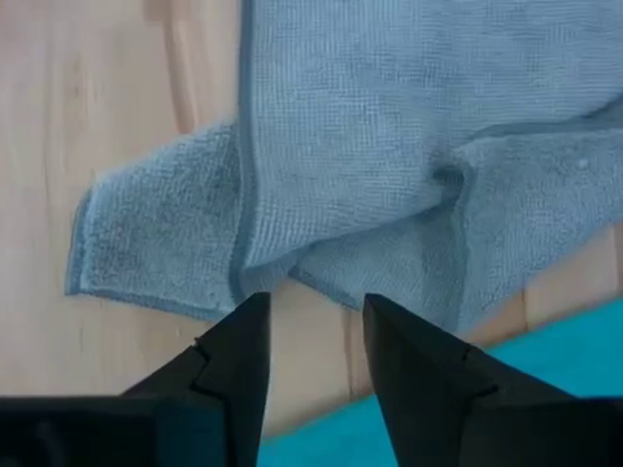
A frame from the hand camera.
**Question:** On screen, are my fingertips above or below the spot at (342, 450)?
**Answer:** above

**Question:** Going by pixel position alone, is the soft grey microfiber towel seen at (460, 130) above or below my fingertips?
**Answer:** above

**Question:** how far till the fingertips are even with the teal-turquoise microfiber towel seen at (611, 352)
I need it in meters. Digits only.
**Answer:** 0.061

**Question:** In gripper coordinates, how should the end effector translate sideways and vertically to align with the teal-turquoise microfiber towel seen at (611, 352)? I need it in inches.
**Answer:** 5.4 to the right and 2.2 down

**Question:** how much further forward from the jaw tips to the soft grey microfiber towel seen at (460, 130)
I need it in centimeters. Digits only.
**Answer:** 8.1

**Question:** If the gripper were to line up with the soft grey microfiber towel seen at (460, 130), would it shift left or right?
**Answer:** right

